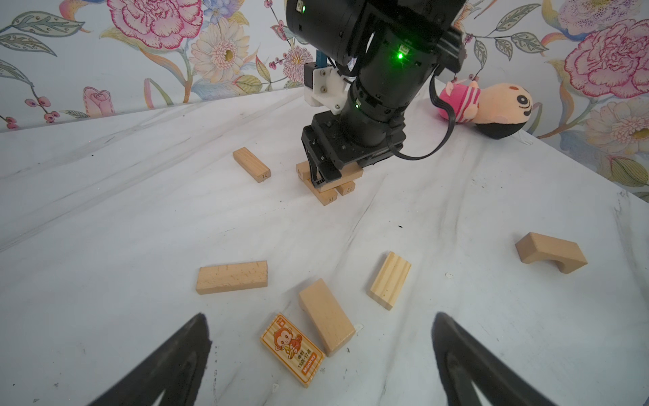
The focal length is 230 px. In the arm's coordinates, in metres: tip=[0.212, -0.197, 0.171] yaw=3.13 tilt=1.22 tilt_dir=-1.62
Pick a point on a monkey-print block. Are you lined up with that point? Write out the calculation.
Monkey-print block: pixel (291, 349)
Going straight down, the gripper lands at: (306, 380)
Error right in the picture ≈ -0.014 m
Error up in the picture ≈ 0.022 m
Picture right, in the arm's axes = (cos(yaw), sin(yaw)) = (cos(3.13), sin(3.13)) = (-1.000, 0.012)
Picture up, in the arm's axes = (-sin(yaw), cos(yaw)) = (-0.012, -1.000)
Move = error right × picture right + error up × picture up = -0.014 × (-1.000, 0.012) + 0.022 × (-0.012, -1.000) = (0.014, -0.022) m
Goal = tip + move = (0.212, -0.197) + (0.014, -0.022) = (0.226, -0.219) m
Distance to move = √(0.014² + (-0.022)²) = 0.026 m
Lined up (within 0.02 m)? 0.026 ≥ 0.02, so no
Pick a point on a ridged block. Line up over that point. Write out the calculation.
Ridged block: pixel (389, 279)
Going straight down, the gripper lands at: (306, 380)
Error right in the picture ≈ 0.096 m
Error up in the picture ≈ 0.089 m
Picture right, in the arm's axes = (cos(yaw), sin(yaw)) = (cos(3.13), sin(3.13)) = (-1.000, 0.012)
Picture up, in the arm's axes = (-sin(yaw), cos(yaw)) = (-0.012, -1.000)
Move = error right × picture right + error up × picture up = 0.096 × (-1.000, 0.012) + 0.089 × (-0.012, -1.000) = (-0.097, -0.088) m
Goal = tip + move = (0.212, -0.197) + (-0.097, -0.088) = (0.115, -0.285) m
Distance to move = √((-0.097)² + (-0.088)²) = 0.131 m
Lined up to begin with (within 0.02 m)? 0.131 ≥ 0.02, so no
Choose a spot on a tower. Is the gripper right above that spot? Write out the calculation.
Tower: pixel (325, 197)
Going straight down, the gripper lands at: (306, 380)
Error right in the picture ≈ 0.022 m
Error up in the picture ≈ 0.206 m
Picture right, in the arm's axes = (cos(yaw), sin(yaw)) = (cos(3.13), sin(3.13)) = (-1.000, 0.012)
Picture up, in the arm's axes = (-sin(yaw), cos(yaw)) = (-0.012, -1.000)
Move = error right × picture right + error up × picture up = 0.022 × (-1.000, 0.012) + 0.206 × (-0.012, -1.000) = (-0.024, -0.206) m
Goal = tip + move = (0.212, -0.197) + (-0.024, -0.206) = (0.188, -0.403) m
Distance to move = √((-0.024)² + (-0.206)²) = 0.207 m
Lined up (within 0.02 m)? 0.207 ≥ 0.02, so no
